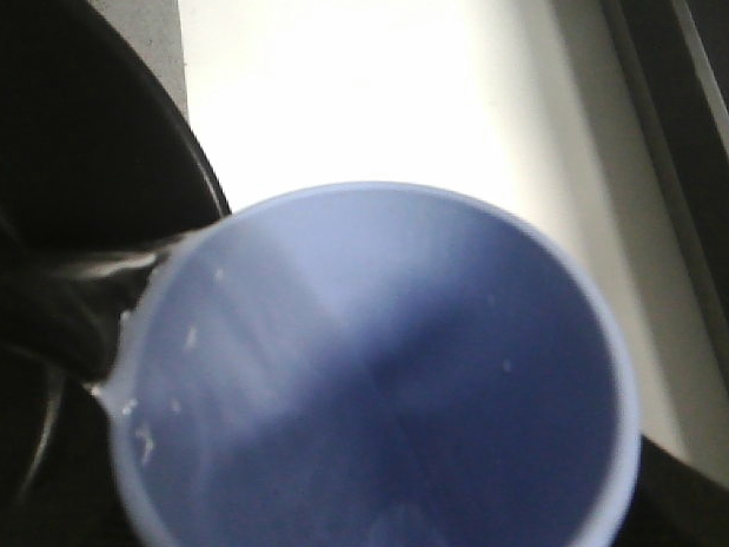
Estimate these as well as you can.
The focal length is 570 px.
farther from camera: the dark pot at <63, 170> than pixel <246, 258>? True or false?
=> true
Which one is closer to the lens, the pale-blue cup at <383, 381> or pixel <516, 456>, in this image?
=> pixel <516, 456>
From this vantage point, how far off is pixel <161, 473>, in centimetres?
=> approximately 8.2 centimetres
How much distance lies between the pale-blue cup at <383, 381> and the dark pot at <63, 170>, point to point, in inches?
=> approximately 4.5 inches
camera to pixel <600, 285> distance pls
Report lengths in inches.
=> approximately 13.0 inches
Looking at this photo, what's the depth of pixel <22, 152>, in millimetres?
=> approximately 172 millimetres
